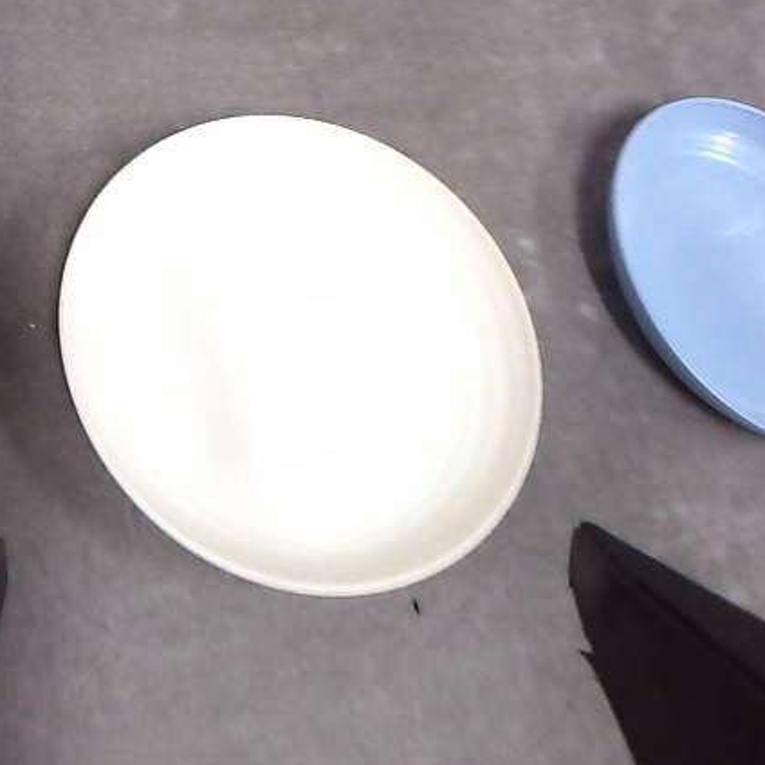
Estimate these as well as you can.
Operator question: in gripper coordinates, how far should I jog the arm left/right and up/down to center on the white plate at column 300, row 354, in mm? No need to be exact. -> Right: 3 mm and down: 49 mm
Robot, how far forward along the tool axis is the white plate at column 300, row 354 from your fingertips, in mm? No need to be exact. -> 217 mm
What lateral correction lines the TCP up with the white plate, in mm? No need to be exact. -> Right: 3 mm
